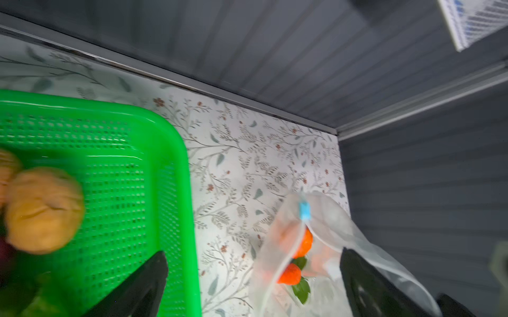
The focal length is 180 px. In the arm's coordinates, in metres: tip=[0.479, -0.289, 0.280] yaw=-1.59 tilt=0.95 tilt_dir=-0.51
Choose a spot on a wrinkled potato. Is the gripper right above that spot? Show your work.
Wrinkled potato: at (45, 211)
Going straight down, the gripper lands at: (176, 240)
Error right in the picture ≈ -0.131 m
Error up in the picture ≈ 0.031 m
Picture right, in the arm's axes = (cos(yaw), sin(yaw)) = (cos(-1.59), sin(-1.59)) = (-0.019, -1.000)
Picture up, in the arm's axes = (-sin(yaw), cos(yaw)) = (1.000, -0.019)
Move = error right * picture right + error up * picture up = -0.131 * (-0.019, -1.000) + 0.031 * (1.000, -0.019) = (0.033, 0.130) m
Goal = tip + move = (0.479, -0.289) + (0.033, 0.130) = (0.512, -0.159) m
Length of the move = sqrt(0.033^2 + 0.130^2) = 0.134 m
Lined up (within 0.02 m)? 0.134 >= 0.02, so no
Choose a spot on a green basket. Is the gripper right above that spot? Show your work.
Green basket: at (113, 144)
Going straight down, the gripper lands at: (176, 240)
Error right in the picture ≈ -0.094 m
Error up in the picture ≈ 0.127 m
Picture right, in the arm's axes = (cos(yaw), sin(yaw)) = (cos(-1.59), sin(-1.59)) = (-0.019, -1.000)
Picture up, in the arm's axes = (-sin(yaw), cos(yaw)) = (1.000, -0.019)
Move = error right * picture right + error up * picture up = -0.094 * (-0.019, -1.000) + 0.127 * (1.000, -0.019) = (0.129, 0.092) m
Goal = tip + move = (0.479, -0.289) + (0.129, 0.092) = (0.608, -0.197) m
Length of the move = sqrt(0.129^2 + 0.092^2) = 0.158 m
Lined up (within 0.02 m)? 0.158 >= 0.02, so no
